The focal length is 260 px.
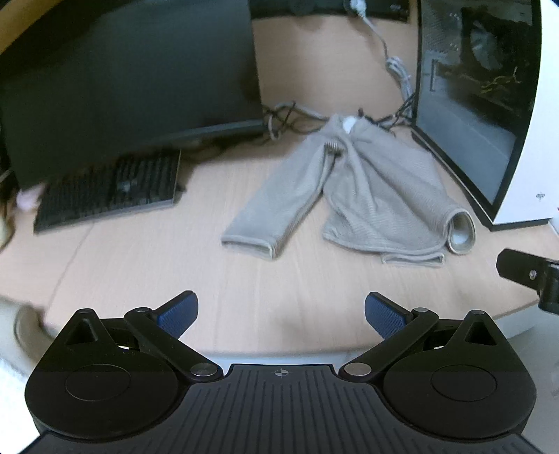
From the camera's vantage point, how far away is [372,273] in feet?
0.961

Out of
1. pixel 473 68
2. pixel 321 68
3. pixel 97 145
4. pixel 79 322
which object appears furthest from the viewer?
pixel 321 68

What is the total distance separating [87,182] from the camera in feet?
1.652

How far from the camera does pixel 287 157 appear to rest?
1.768 feet

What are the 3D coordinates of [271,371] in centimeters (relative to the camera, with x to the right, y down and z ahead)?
(-0.2, 3.6, 6.0)

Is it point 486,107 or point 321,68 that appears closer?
point 486,107

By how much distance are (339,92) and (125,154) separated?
48.9cm

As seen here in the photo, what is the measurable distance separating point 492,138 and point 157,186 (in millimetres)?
621

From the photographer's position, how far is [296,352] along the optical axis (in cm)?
24.1

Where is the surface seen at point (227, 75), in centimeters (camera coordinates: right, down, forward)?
(-8.2, -24.7, 36.5)

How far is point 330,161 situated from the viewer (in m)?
0.501

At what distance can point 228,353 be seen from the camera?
248mm

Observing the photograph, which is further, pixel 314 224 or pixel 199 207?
pixel 199 207

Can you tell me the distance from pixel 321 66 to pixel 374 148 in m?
0.227

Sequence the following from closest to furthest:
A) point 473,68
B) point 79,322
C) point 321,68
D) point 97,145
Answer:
point 79,322, point 473,68, point 97,145, point 321,68

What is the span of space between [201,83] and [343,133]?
345mm

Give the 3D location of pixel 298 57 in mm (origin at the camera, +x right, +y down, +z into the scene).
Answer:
(44, -388, 501)

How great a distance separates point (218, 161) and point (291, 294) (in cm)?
39.6

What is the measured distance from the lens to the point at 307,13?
41.5 cm

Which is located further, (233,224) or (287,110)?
(287,110)

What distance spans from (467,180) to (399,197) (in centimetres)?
19.0

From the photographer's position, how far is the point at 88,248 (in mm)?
414

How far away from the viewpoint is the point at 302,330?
0.258 m
